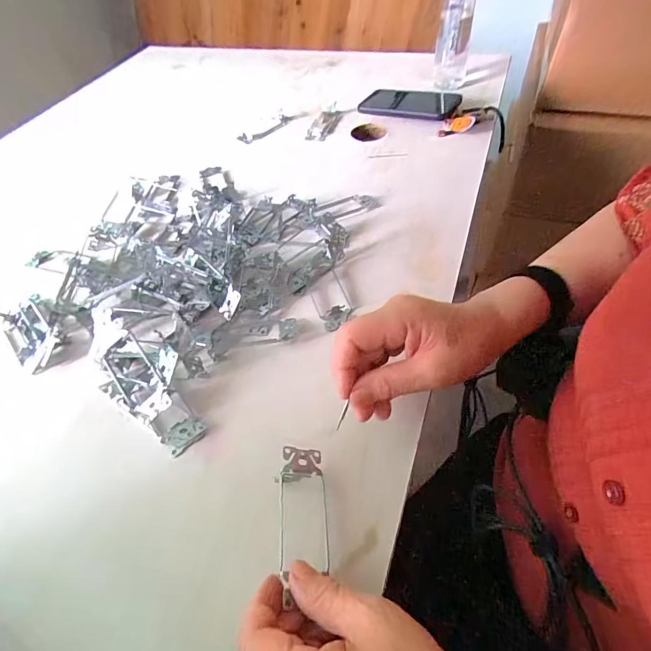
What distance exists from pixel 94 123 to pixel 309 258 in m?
0.789

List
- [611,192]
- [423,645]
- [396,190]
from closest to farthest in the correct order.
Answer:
[423,645], [396,190], [611,192]

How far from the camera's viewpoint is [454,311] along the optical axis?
0.302 meters

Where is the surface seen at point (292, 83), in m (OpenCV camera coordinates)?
(-0.067, -0.500, 0.807)

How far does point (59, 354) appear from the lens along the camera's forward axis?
42.0cm

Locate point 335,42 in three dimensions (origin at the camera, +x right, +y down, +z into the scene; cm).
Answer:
(3.9, -112.6, 155.1)

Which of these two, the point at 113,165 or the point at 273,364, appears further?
the point at 113,165

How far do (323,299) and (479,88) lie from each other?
56.4 cm

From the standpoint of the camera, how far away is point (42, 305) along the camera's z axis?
1.545 feet

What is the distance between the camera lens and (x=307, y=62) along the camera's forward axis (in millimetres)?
803

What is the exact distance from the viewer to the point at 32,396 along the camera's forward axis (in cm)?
38.9

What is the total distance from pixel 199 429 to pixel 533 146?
813 mm

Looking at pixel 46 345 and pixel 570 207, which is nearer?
pixel 46 345

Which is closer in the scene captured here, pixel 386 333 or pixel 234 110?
pixel 386 333

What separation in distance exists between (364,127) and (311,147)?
0.097 meters

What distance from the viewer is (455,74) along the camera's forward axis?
0.698 metres

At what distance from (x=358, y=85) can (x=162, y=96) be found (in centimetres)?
47.0

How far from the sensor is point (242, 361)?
0.394 metres

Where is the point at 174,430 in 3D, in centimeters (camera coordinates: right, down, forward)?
(-13.2, 9.2, 34.3)

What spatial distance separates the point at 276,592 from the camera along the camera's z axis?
0.801 feet

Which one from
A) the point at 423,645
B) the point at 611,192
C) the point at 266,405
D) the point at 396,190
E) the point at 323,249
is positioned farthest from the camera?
the point at 611,192

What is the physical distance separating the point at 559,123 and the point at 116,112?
965mm

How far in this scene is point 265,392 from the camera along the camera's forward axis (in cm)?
38.5
